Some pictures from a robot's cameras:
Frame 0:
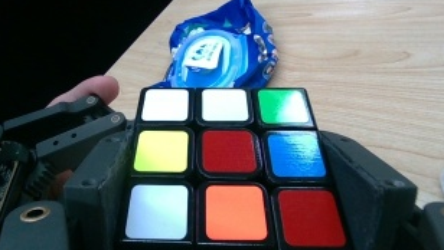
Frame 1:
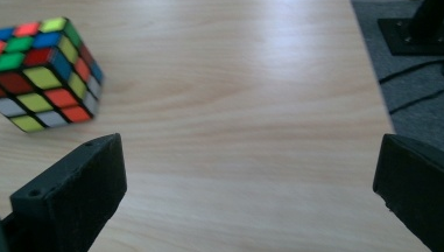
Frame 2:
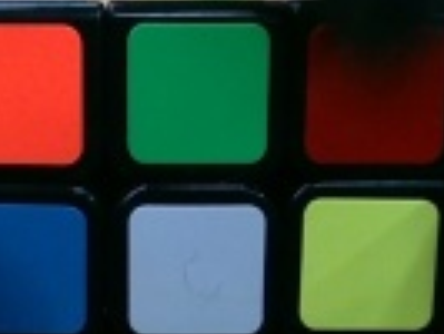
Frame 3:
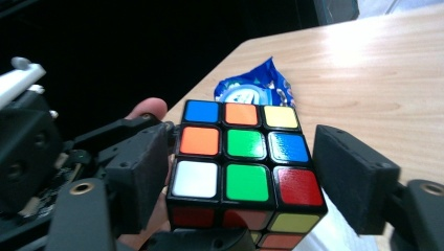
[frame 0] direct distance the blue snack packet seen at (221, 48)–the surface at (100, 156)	28.7 centimetres
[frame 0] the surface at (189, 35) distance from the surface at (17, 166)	28.8 centimetres
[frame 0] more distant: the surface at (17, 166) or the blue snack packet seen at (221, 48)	the blue snack packet seen at (221, 48)
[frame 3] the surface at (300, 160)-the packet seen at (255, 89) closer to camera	the surface at (300, 160)
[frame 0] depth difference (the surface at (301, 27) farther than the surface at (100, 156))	28.2 centimetres
